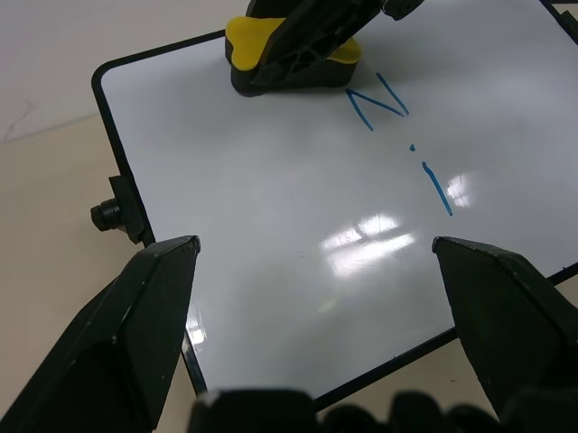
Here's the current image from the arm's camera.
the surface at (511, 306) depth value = 7.1 cm
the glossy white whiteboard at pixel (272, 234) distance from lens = 16.9 cm
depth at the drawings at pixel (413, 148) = 18.7 cm
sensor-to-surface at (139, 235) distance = 16.3 cm
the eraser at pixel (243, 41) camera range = 17.4 cm
